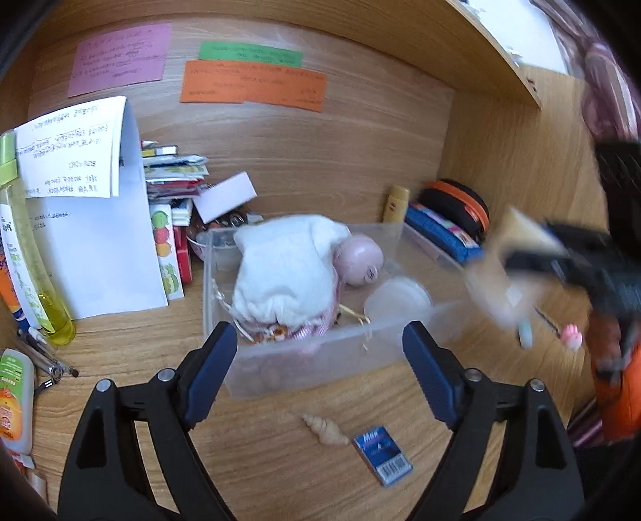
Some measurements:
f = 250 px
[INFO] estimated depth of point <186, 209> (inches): 8.7
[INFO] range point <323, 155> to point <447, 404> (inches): 15.0
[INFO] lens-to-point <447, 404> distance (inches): 2.4
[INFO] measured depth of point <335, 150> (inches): 14.9
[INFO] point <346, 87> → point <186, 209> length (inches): 11.9
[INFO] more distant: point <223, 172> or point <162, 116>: point <223, 172>
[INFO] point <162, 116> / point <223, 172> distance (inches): 4.9
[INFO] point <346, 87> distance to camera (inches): 12.6
